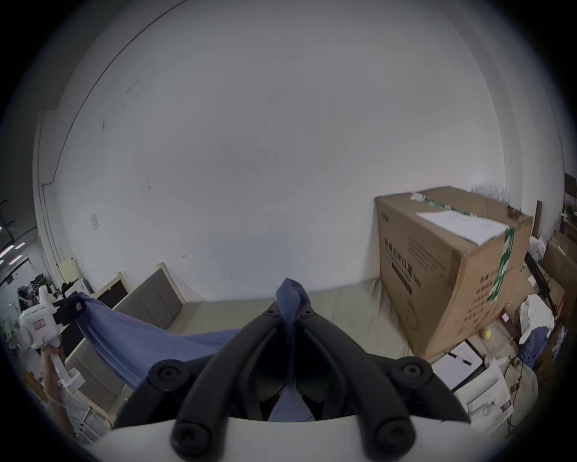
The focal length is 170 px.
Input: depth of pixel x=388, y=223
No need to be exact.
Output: 0.71 m
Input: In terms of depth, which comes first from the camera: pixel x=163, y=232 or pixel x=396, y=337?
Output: Pixel x=396, y=337
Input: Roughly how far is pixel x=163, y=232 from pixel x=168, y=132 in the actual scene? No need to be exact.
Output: 0.67 m
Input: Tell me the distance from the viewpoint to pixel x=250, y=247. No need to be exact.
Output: 0.97 m
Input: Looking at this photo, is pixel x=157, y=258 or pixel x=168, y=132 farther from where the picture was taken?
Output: Pixel x=157, y=258
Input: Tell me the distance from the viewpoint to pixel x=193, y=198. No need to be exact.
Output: 0.90 m
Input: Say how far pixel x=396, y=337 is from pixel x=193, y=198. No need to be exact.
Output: 1.26 m
